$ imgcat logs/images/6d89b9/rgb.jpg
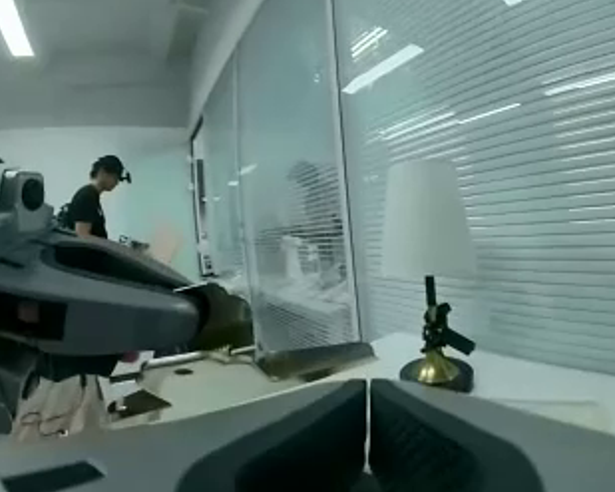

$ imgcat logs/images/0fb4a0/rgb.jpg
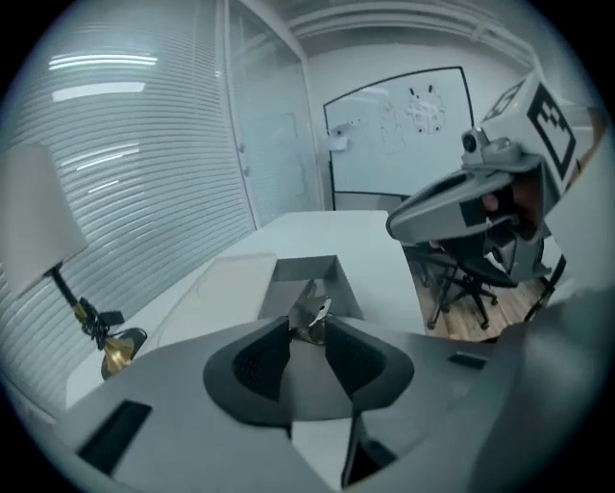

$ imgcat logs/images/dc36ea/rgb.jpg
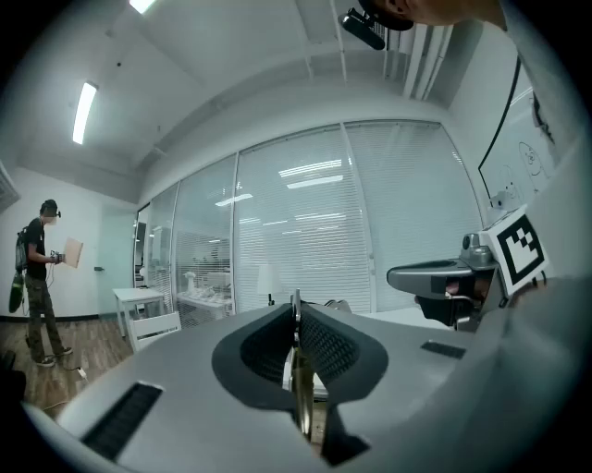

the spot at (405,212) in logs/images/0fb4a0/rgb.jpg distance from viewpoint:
4.1 inches
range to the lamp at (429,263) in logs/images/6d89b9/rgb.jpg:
15.7 inches
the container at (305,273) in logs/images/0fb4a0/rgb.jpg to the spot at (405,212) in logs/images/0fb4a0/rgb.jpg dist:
8.8 inches
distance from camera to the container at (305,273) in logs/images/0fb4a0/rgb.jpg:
11.6 inches
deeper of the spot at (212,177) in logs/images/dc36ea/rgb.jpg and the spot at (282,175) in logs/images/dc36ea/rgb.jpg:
the spot at (212,177) in logs/images/dc36ea/rgb.jpg
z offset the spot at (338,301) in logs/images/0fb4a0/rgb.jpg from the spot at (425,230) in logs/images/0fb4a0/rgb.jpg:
6.0 inches
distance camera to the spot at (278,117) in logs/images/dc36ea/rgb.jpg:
51.7 inches
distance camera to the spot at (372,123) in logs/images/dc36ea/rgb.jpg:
39.7 inches
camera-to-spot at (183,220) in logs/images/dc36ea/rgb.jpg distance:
58.6 inches
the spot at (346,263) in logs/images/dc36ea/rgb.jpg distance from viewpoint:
36.3 inches
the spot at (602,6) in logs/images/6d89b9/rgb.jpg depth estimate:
10.2 inches
